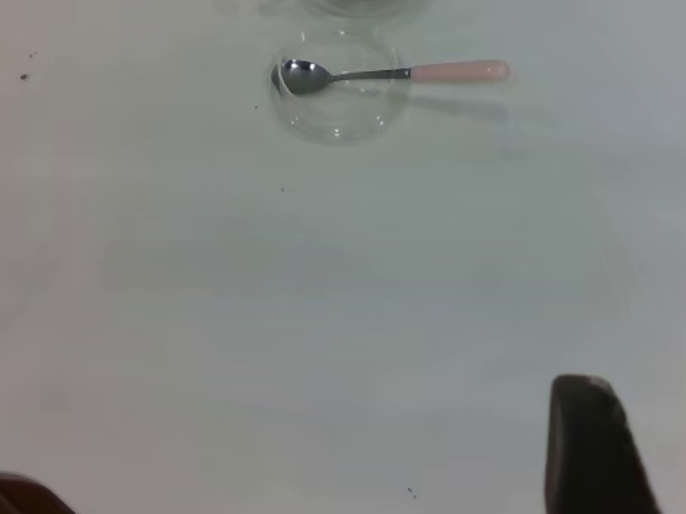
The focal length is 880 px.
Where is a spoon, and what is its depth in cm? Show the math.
Position in the image: (303, 77)
Edge pixels: (271, 77), (503, 77)
Size in pixels = 503 - 271 = 232 px
Physical size: about 14.8 cm
Depth = focal length * physical size / size in pixels = 880 * 14.8 / 232 = 56.1 cm
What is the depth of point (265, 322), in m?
0.486
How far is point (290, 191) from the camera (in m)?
0.526
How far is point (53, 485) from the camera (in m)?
0.445
